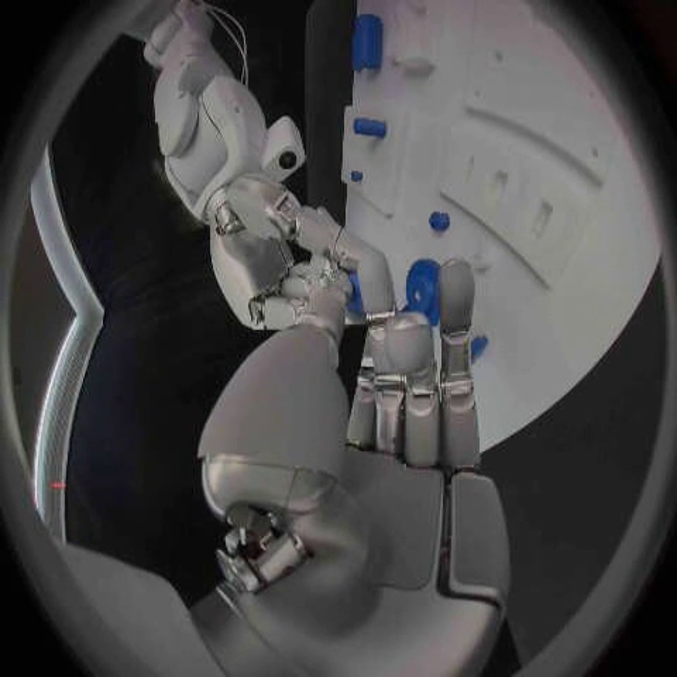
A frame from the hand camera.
- Looking at this photo, is pixel x=368, y=202 farther from the camera than pixel x=193, y=288?
= nope
- What's the depth of pixel x=495, y=220 in this frame? Answer in cm. Leave out the unit.
= 10
- What's the distance to pixel x=371, y=165 from the camera position? Answer in cm. Leave out the unit.
= 21
- Need depth of pixel x=404, y=131 from the camera. Answer in cm. Leave out the unit.
= 15
- Estimate the distance between the camera and pixel x=487, y=421. Answer in cm. Leave out the unit.
= 15
- From the viewpoint of this shot, is pixel x=412, y=284 under 40cm away?
= yep
- Distance of pixel x=404, y=131 relative to pixel x=487, y=421? Answer in cm. Leave out the unit.
= 25
